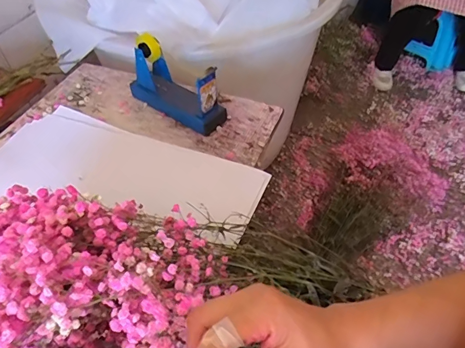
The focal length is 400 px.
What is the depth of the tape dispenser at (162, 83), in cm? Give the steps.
Edges: (135, 64), (226, 111)
True span ≈ 18.8 cm
Span in the image = √((226 - 135)² + (111 - 64)²) = 102 px
Distance = focal length × true span / span in the image = 400 × 18.8 / 102 = 73.7 cm
